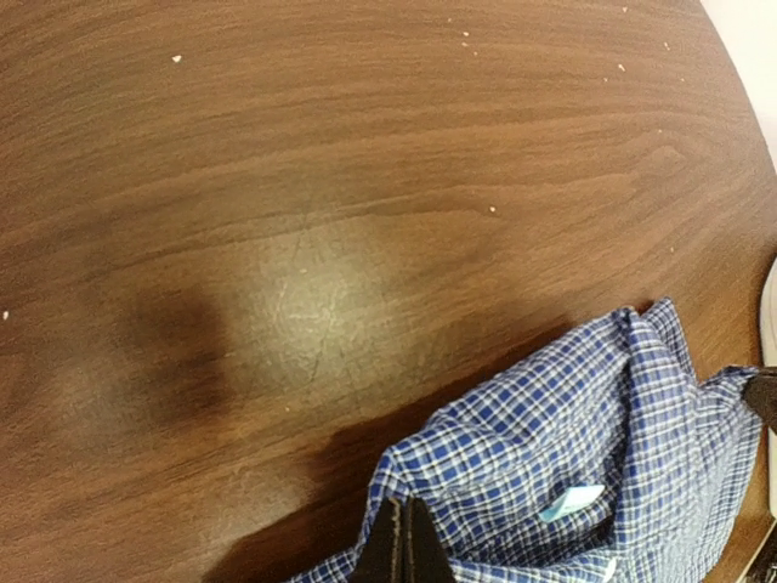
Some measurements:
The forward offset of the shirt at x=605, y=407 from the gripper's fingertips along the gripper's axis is 0.055 m.
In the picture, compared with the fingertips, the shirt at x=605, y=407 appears higher.
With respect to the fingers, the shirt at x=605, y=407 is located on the right.
